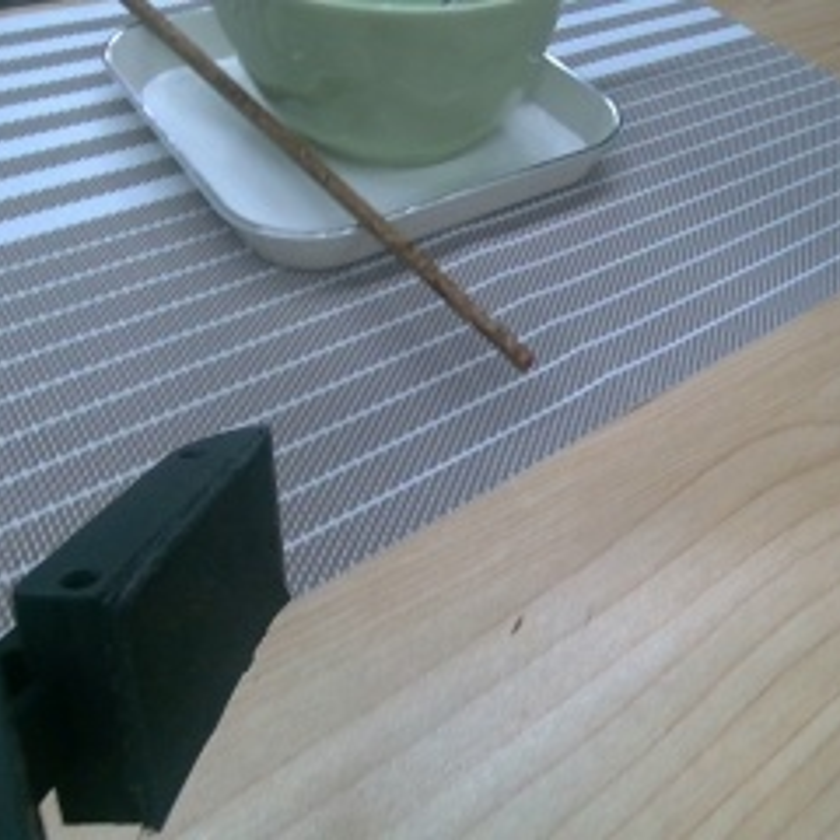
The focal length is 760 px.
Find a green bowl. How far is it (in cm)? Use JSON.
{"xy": [390, 78], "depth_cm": 22.5}
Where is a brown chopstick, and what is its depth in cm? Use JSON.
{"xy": [299, 148], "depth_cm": 23.3}
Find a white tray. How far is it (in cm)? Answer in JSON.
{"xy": [264, 201], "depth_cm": 24.9}
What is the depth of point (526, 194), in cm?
26.3
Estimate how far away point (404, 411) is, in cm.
20.4
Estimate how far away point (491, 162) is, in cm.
27.7
